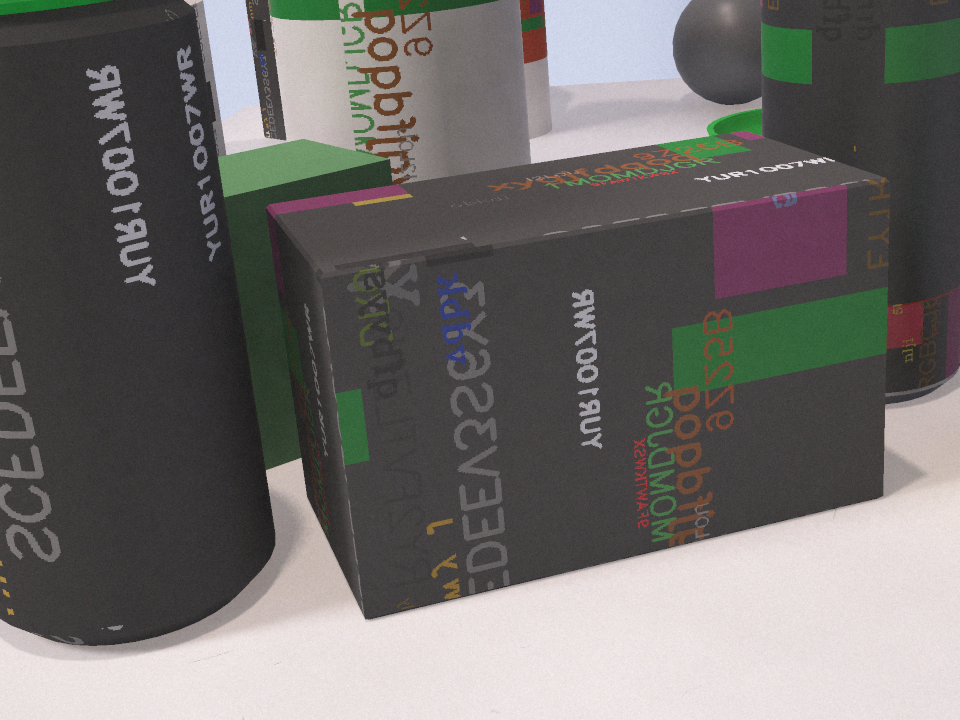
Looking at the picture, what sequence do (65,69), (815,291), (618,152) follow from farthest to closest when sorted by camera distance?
(618,152)
(815,291)
(65,69)

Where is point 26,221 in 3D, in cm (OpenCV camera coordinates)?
(-8.2, -2.5, 24.8)

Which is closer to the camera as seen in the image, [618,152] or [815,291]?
[815,291]

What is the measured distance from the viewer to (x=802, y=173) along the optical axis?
0.301 meters

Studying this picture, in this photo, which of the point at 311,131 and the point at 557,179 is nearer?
the point at 557,179

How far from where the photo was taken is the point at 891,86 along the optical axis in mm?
335

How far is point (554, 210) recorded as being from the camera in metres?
0.289

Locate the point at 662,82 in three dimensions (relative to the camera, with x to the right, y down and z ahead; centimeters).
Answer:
(11.5, -17.4, 86.1)

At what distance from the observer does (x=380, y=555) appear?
28.2cm

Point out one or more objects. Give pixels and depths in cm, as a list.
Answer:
- box (582,359): 28.3 cm

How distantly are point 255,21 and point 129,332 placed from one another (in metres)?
0.546

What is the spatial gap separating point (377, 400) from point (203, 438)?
3.7cm

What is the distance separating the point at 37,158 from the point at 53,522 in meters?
0.073

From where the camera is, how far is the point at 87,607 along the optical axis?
27.6cm

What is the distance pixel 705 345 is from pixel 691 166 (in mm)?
49

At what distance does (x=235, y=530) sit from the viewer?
0.288m

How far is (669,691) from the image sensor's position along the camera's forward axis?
0.835 feet

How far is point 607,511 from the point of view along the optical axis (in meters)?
0.296
